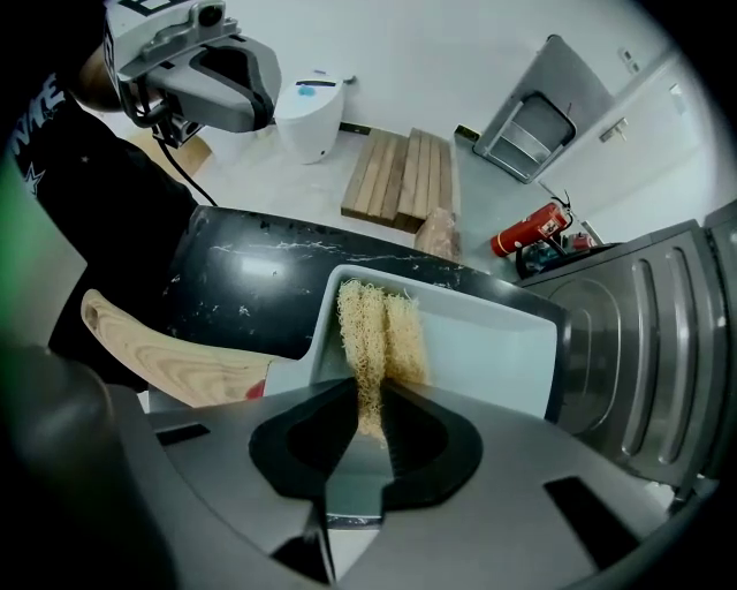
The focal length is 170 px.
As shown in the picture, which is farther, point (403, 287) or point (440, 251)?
point (440, 251)

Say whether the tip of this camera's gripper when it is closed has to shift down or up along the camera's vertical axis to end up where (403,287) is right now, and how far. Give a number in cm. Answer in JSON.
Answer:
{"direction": "up", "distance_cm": 5.6}

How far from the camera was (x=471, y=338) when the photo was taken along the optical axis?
139mm

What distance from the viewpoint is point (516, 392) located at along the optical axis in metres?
0.127

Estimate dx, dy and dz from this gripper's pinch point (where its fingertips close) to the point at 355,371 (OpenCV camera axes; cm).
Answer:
(-0.3, -0.2, 0.0)

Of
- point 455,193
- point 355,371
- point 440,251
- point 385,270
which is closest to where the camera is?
point 355,371

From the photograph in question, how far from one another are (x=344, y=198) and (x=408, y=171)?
0.475 m

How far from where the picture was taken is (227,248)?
0.400ft

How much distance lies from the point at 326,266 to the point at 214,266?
0.099m

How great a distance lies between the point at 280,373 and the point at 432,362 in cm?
10.9

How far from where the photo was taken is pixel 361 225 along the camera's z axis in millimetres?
1100

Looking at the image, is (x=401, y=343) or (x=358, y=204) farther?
(x=358, y=204)

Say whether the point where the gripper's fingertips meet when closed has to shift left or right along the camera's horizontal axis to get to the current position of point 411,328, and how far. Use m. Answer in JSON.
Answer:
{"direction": "right", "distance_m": 0.035}

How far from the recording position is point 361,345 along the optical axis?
0.360 ft

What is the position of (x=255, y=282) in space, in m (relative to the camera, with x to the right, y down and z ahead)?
(-0.091, -0.008, 0.121)

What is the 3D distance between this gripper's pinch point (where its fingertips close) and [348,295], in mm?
52

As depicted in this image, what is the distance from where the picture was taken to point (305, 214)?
1062 mm

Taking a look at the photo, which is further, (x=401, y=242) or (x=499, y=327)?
(x=401, y=242)

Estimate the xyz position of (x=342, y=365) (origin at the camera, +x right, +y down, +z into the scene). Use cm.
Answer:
(-2.0, 5.2, 11.6)

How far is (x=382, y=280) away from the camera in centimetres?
11.4

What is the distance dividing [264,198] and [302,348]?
1.364m

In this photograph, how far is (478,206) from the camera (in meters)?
0.951

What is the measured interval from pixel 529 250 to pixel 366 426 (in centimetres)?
128.7

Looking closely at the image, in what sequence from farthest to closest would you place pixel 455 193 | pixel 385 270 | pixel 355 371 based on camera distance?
pixel 455 193
pixel 385 270
pixel 355 371

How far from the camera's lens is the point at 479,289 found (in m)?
0.153

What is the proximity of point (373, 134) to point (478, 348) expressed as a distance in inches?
68.95

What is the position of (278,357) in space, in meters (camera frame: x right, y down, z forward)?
(-0.050, 0.035, 0.084)
